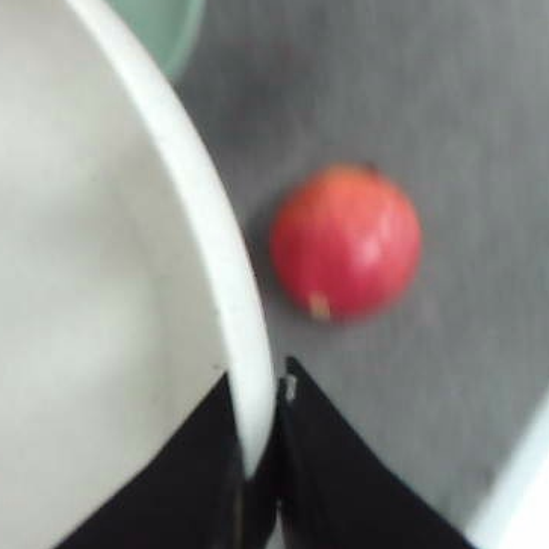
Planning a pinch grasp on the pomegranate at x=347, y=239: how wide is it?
8.1 cm

